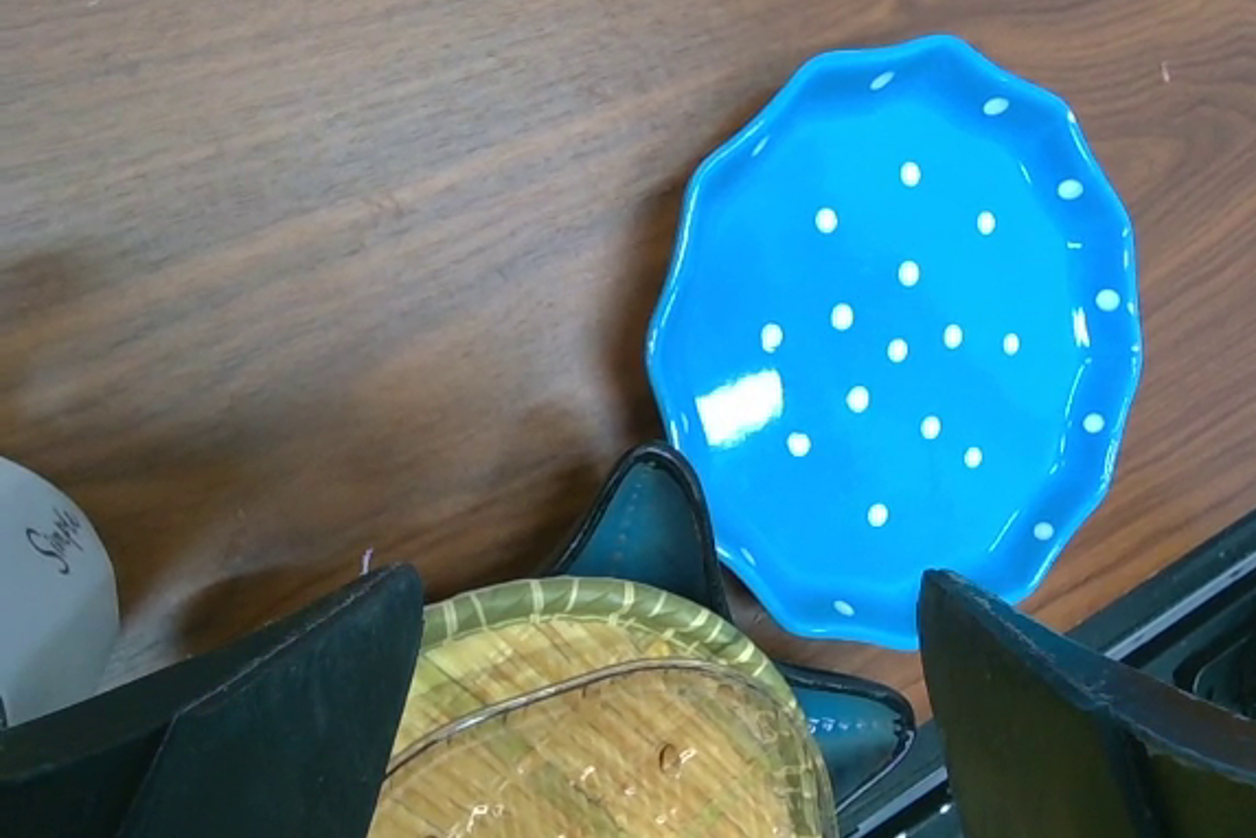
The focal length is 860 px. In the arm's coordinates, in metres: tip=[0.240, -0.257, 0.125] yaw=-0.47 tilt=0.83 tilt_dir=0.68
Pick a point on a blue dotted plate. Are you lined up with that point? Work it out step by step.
Blue dotted plate: at (893, 341)
Going straight down, the gripper lands at: (523, 492)
Offset right in the picture: about 0.123 m
Offset up in the picture: about 0.046 m
Picture right, in the arm's axes = (cos(yaw), sin(yaw)) = (cos(-0.47), sin(-0.47)) = (0.892, -0.453)
Picture up, in the arm's axes = (-sin(yaw), cos(yaw)) = (0.453, 0.892)
Move = offset right * picture right + offset up * picture up = 0.123 * (0.892, -0.453) + 0.046 * (0.453, 0.892) = (0.131, -0.015) m
New position = tip + move = (0.240, -0.257) + (0.131, -0.015) = (0.371, -0.272) m
Distance to move = sqrt(0.131^2 + (-0.015)^2) = 0.132 m
Lined up (within 0.02 m)? 0.132 >= 0.02, so no
